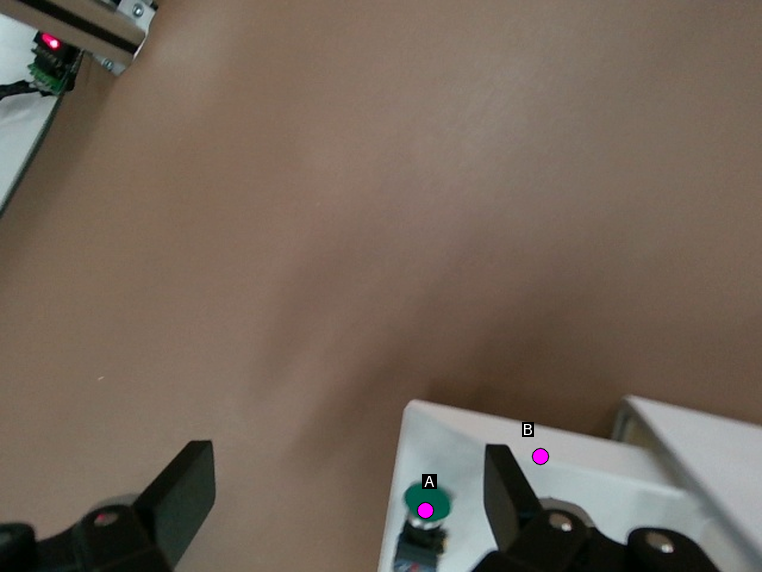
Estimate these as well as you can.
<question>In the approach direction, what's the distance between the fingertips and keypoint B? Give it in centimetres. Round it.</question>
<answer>approx. 13 cm</answer>
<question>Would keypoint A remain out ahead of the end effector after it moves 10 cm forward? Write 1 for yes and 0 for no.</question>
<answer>1</answer>
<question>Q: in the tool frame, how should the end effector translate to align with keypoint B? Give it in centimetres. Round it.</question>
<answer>12 cm right; 7 cm down</answer>
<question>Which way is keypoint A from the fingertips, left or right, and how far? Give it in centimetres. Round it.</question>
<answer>5 cm right</answer>
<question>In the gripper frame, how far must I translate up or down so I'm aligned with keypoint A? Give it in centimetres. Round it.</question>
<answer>15 cm down</answer>
